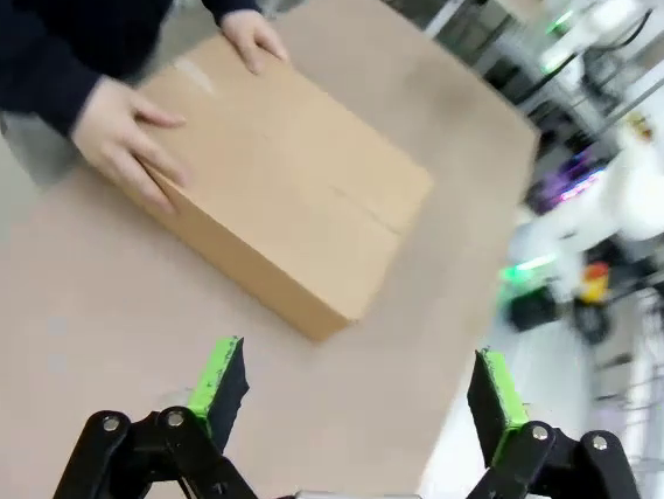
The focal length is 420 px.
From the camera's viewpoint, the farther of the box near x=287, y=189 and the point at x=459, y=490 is the point at x=459, y=490.
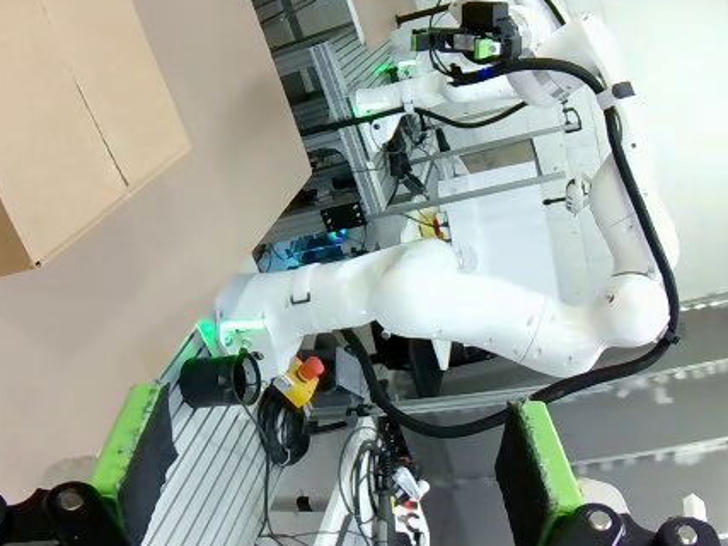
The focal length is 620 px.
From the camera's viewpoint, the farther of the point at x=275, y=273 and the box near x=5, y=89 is the point at x=275, y=273.
